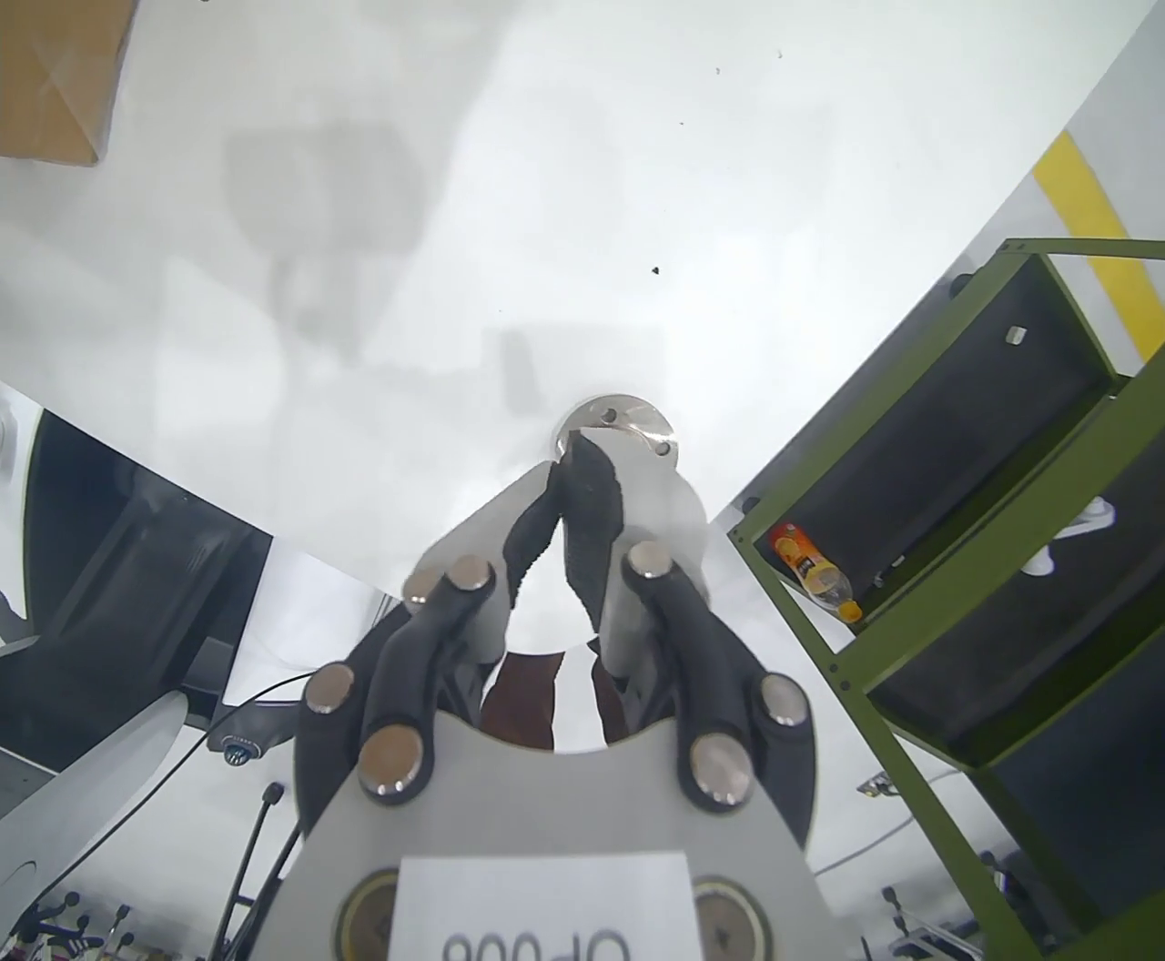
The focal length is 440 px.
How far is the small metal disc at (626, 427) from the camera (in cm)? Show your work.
Real size ≈ 5.1 cm
Endpoints: (560, 424), (673, 430)
Apparent size = √((673 − 560)² + (430 − 424)²) = 113 px
Depth = focal length × real size ÷ apparent size = 440 × 5.1 ÷ 113 = 19.9 cm
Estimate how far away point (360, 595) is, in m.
0.613
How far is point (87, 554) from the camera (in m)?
0.569
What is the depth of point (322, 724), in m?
0.066
